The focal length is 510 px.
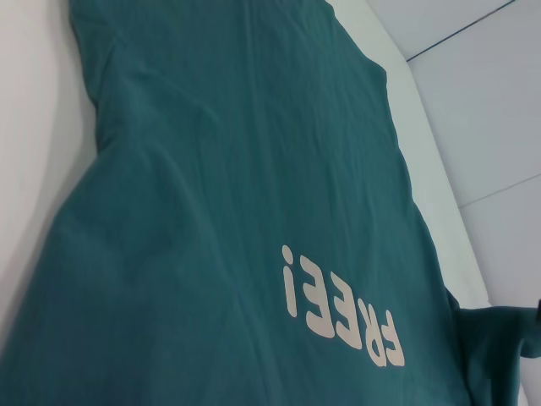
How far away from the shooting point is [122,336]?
190mm

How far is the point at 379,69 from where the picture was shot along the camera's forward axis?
79.7cm

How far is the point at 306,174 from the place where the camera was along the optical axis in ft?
1.373

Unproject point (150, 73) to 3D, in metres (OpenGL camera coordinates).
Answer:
(-0.058, 0.068, -0.263)

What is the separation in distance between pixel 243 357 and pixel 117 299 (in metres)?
0.076

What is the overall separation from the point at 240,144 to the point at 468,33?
3.110ft

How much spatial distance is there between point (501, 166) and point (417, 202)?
34.5 cm

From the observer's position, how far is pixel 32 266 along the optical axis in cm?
18.3

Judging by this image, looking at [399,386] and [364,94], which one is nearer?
[399,386]

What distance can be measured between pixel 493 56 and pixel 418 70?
156mm

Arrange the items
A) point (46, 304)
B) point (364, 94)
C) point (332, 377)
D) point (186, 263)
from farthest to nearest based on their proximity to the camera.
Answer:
1. point (364, 94)
2. point (332, 377)
3. point (186, 263)
4. point (46, 304)

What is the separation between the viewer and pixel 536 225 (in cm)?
88.5

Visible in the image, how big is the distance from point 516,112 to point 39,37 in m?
0.948

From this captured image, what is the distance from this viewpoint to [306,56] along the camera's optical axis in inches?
21.57

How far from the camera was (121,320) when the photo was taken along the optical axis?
19.2cm

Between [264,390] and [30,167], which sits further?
[264,390]

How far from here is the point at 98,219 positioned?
205 millimetres

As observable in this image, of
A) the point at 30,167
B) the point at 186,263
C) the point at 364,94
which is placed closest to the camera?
the point at 30,167

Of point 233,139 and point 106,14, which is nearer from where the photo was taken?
point 106,14

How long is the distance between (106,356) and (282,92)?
315 mm

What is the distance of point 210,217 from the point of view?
27.4 centimetres

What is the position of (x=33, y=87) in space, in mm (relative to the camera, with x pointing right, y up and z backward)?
(-97, 50, -217)

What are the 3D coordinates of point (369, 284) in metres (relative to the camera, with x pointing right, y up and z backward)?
(0.088, -0.066, -0.435)
